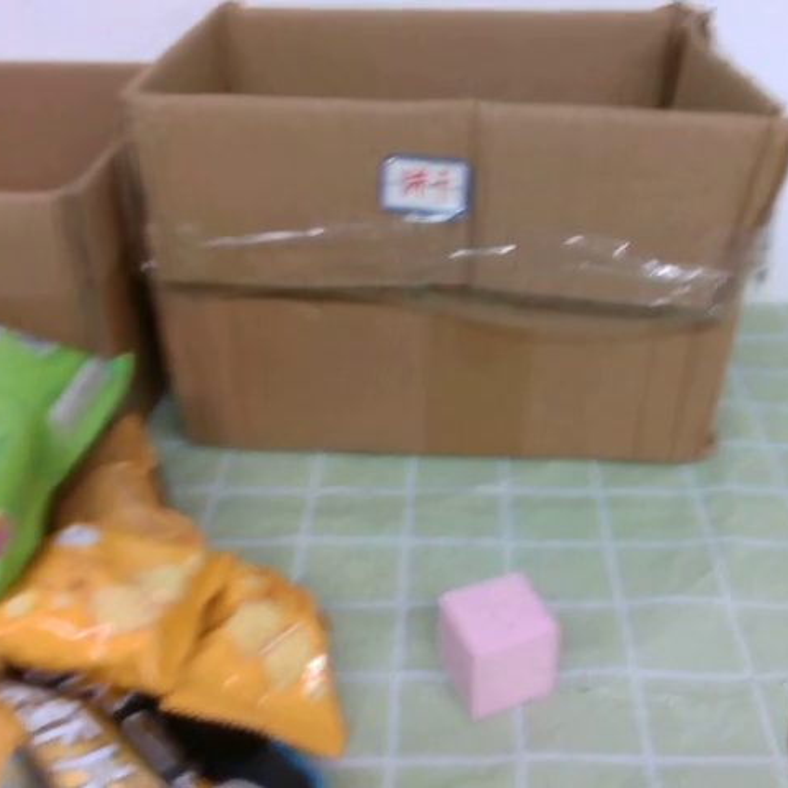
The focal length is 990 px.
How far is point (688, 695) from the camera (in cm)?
39.2
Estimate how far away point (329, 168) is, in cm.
43.4
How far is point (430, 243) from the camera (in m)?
0.448
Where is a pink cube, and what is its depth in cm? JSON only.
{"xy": [499, 644], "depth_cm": 36.7}
